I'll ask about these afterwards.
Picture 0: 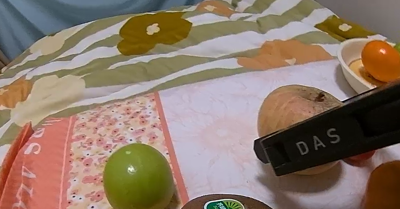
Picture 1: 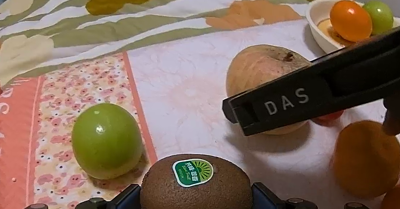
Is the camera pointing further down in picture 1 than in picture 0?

yes

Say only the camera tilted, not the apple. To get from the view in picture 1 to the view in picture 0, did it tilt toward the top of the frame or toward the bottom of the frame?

toward the top of the frame

